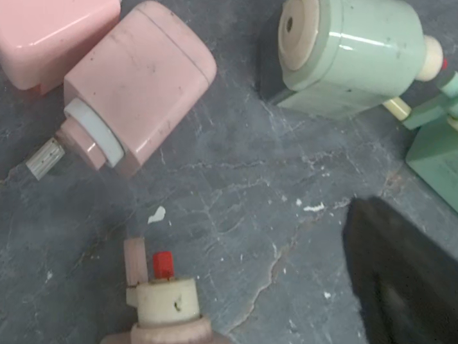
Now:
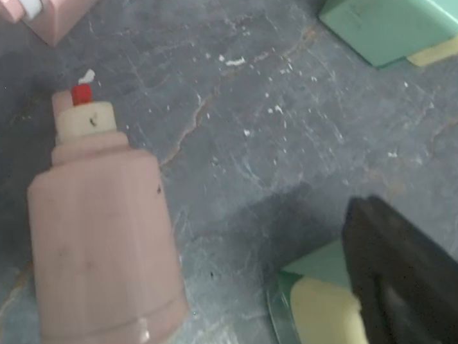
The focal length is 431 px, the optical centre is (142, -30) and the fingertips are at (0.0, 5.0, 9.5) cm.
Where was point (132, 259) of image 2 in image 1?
out of view
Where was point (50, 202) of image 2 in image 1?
out of view
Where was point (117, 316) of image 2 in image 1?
out of view
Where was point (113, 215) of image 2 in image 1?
out of view
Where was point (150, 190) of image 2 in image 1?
out of view
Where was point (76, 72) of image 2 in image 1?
[146, 208]
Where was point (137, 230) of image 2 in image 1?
out of view
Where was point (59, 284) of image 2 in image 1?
out of view
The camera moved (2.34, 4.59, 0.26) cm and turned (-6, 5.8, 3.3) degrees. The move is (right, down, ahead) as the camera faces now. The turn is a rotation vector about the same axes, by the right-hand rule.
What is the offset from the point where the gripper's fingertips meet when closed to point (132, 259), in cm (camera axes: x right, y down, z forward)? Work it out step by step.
Match in image 1: out of view, so can't triangulate
Estimated depth: about 15.3 cm
Right of the camera: about -0.4 cm
Down from the camera: about 9.6 cm
Offset = (right, down, depth) - fingertips = (-0.4, 9.6, 15.3) - (0.0, 5.0, 9.5) = (-0.4, 4.6, 5.8) cm
Between the fingers? no
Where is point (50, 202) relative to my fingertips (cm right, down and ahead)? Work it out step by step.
Match in image 1: out of view, so can't triangulate
Estimated depth: about 16.0 cm
Right of the camera: about -3.4 cm
Down from the camera: about 8.1 cm
Offset = (right, down, depth) - fingertips = (-3.4, 8.1, 16.0) - (0.0, 5.0, 9.5) = (-3.4, 3.1, 6.5) cm
Between the fingers? no
